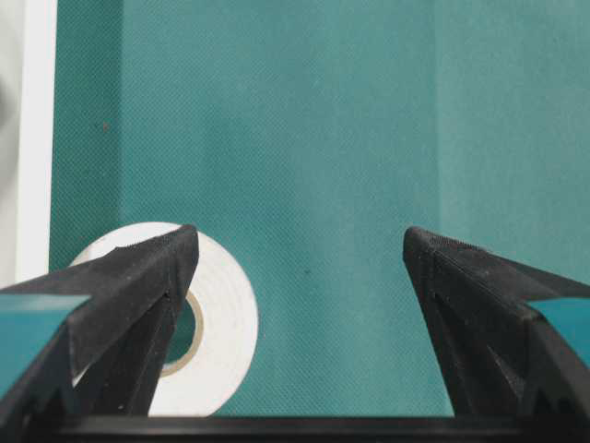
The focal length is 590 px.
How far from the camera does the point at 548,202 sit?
24.6 cm

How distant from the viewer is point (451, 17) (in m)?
0.254

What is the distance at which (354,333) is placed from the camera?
0.237 metres

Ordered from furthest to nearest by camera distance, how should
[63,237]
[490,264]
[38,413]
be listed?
[63,237] > [490,264] > [38,413]

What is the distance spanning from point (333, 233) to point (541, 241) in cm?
8.7

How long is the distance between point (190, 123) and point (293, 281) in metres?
0.078

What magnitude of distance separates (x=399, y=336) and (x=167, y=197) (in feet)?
0.361

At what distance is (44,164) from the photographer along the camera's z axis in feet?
0.639

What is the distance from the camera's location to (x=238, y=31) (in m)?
0.249

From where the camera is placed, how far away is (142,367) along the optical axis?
5.14 inches

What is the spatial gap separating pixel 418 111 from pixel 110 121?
0.129 meters

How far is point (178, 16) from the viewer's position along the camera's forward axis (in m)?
0.248

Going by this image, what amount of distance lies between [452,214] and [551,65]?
0.264 feet

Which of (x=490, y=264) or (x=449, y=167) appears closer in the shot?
(x=490, y=264)

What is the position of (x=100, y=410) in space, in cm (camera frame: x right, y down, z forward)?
(-3.9, 4.1, 12.4)

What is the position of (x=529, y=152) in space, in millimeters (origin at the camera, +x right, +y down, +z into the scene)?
(104, -27, 249)

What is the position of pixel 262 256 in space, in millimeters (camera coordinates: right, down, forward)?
(-9, 16, 238)

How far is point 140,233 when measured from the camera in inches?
8.55

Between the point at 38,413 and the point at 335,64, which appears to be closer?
the point at 38,413

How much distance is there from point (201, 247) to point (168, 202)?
0.100 ft

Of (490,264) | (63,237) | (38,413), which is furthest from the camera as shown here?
(63,237)

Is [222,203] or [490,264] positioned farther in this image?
[222,203]

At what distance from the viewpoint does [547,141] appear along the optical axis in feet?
0.819
